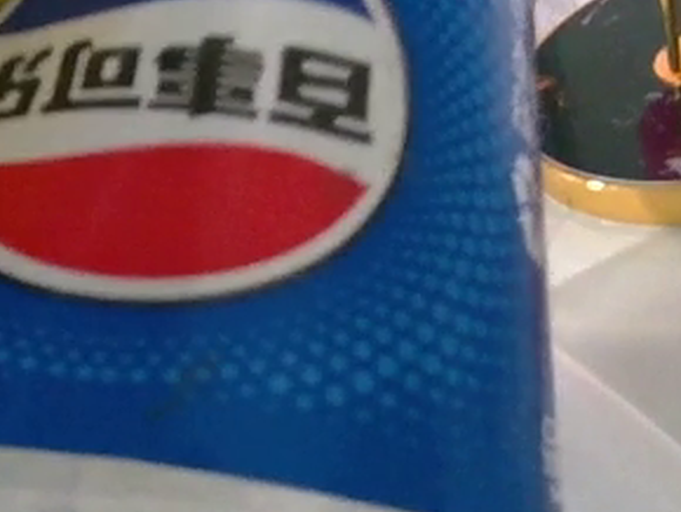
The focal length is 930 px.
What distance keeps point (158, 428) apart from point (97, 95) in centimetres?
2.2

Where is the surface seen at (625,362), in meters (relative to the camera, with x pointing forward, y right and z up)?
(0.338, 0.098, -0.038)

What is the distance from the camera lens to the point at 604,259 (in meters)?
0.376

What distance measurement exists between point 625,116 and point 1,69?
0.368m

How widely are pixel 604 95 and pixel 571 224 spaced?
0.194 feet

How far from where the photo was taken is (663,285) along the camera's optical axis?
356 mm

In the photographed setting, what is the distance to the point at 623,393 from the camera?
1.085 feet

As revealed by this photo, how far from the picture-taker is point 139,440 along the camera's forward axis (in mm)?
54

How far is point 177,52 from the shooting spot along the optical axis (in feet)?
0.197

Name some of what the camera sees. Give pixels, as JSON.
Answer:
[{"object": "Pepsi bottle", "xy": [151, 214]}]

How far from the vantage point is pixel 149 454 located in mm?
54

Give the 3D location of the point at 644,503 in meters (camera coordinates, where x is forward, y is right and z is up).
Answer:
(0.298, 0.093, -0.077)

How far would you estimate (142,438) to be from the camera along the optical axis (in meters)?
0.054

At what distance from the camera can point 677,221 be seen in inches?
14.67
